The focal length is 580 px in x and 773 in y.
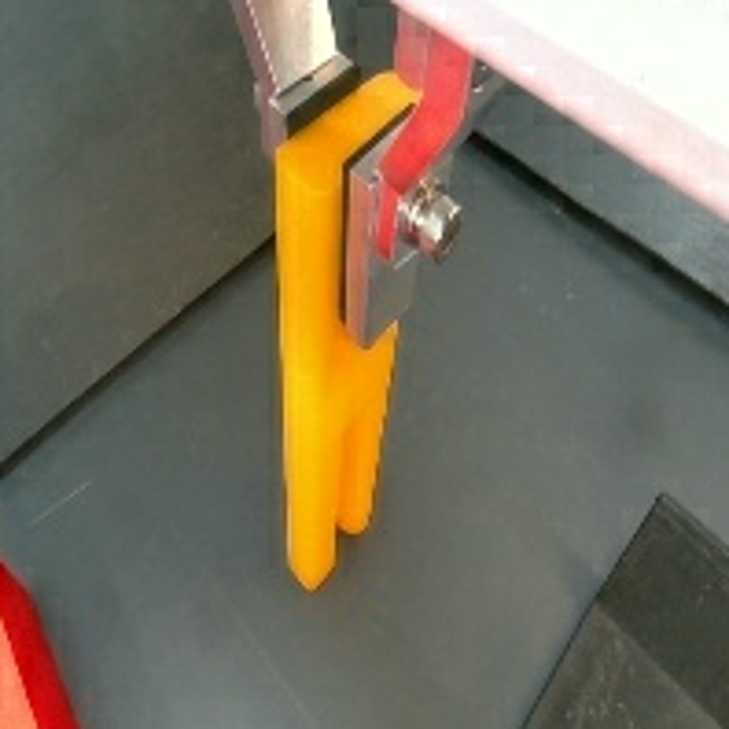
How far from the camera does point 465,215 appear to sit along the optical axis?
13.34 inches

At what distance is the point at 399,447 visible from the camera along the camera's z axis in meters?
0.265

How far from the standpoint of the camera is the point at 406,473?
0.848ft

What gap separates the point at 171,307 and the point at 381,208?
19.0cm

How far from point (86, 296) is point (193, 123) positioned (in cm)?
8.5

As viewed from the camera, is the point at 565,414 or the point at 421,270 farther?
the point at 421,270

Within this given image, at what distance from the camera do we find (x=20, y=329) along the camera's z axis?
24.3 centimetres

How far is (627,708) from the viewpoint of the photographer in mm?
210

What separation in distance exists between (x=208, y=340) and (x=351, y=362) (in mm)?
139

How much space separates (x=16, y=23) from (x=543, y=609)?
0.949 feet

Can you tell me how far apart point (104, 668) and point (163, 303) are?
0.131 metres

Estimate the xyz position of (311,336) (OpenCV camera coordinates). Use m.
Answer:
(-0.014, -0.005, 0.153)

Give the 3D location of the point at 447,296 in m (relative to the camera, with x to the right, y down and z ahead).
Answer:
(0.043, -0.027, 0.309)

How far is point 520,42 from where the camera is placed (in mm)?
73

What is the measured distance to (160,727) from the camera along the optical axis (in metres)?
0.202

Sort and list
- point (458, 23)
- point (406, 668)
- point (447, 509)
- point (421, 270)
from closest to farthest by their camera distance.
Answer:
1. point (458, 23)
2. point (406, 668)
3. point (447, 509)
4. point (421, 270)

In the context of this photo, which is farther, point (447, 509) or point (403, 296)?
point (447, 509)

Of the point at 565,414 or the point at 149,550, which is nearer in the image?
the point at 149,550

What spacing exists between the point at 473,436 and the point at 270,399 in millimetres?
96

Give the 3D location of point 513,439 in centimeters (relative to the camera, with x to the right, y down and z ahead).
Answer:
(6.8, 2.6, 26.9)

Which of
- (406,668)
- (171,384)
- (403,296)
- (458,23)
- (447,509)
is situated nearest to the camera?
(458,23)

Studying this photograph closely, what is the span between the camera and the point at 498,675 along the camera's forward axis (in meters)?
0.219

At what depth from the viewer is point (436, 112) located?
0.337ft
